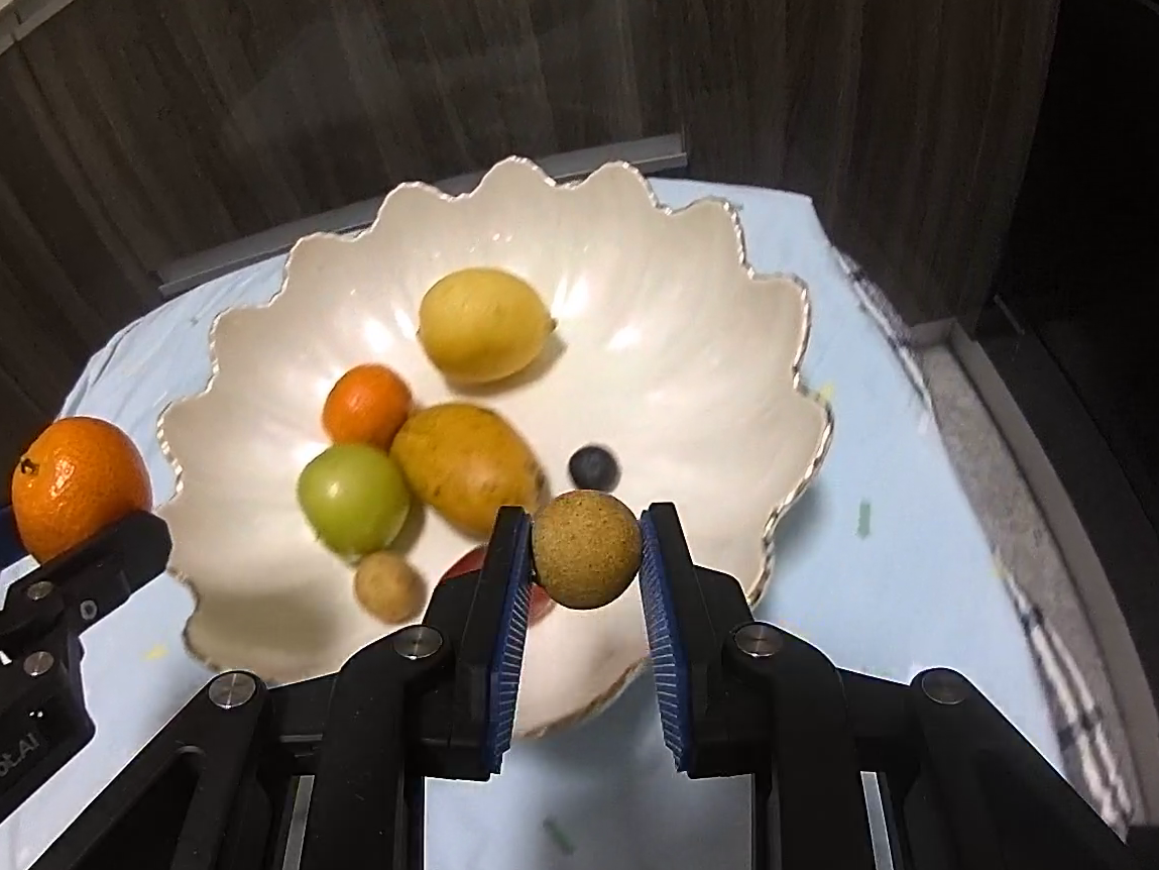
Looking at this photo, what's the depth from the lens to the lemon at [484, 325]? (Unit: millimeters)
Roughly 274 mm

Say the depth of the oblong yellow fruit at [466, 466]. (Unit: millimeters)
Roughly 237 mm

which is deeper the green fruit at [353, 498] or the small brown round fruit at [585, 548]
The green fruit

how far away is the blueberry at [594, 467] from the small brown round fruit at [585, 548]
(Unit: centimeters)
Roughly 14.7 cm

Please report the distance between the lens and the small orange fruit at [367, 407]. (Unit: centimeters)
Roughly 26.5 cm

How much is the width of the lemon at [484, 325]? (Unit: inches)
Roughly 2.3 in

